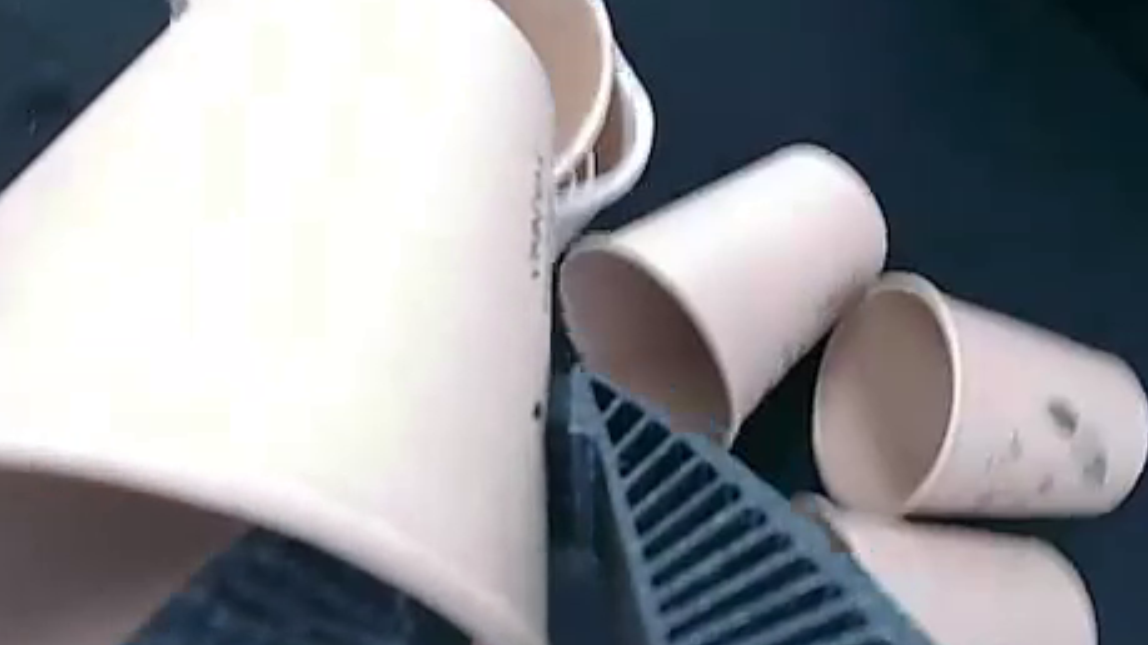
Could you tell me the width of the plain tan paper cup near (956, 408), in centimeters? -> 6.2 cm.
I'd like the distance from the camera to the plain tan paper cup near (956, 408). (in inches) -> 12.7 in.
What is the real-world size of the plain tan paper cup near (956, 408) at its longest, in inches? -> 4.1 in.
